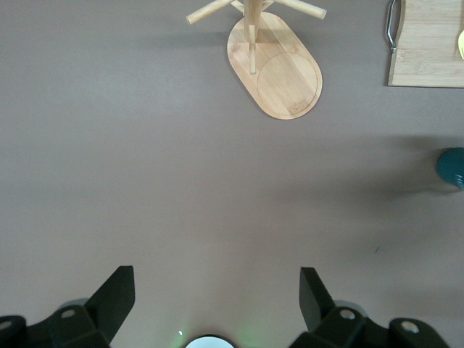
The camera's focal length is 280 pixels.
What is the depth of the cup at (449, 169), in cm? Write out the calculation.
Physical span ≈ 7.3 cm
Edge pixels: (449, 148), (449, 183)
Span in pixels = 183 − 148 = 35 px
Depth = focal length × physical span ÷ span in pixels = 280 × 7.3 ÷ 35 = 58.4 cm
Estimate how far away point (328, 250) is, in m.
0.644
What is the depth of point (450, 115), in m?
0.569
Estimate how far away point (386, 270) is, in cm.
65.0
